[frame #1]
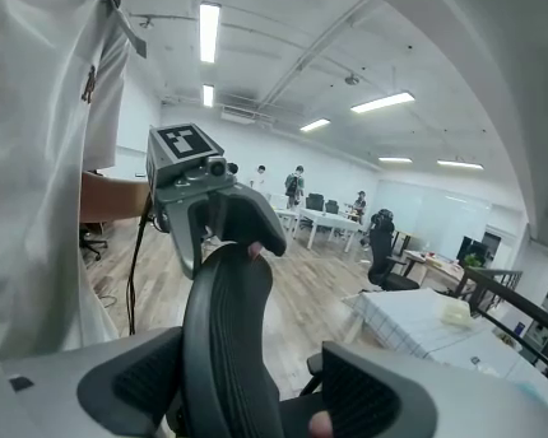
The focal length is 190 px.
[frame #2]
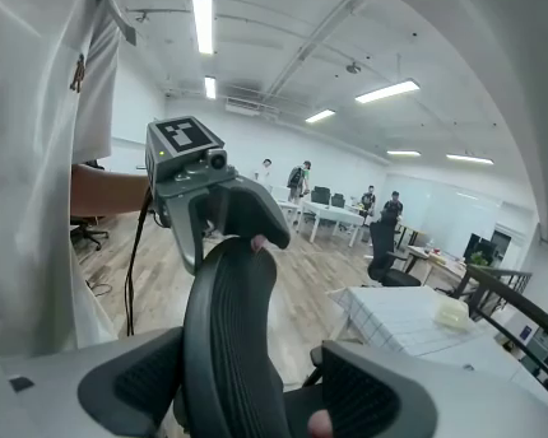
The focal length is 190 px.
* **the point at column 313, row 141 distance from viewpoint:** 644 centimeters
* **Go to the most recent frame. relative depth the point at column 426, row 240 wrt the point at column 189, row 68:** 162 centimeters
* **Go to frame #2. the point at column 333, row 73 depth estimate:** 387 centimeters
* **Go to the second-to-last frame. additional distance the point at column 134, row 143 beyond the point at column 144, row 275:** 194 centimeters
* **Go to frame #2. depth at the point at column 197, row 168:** 18 centimeters
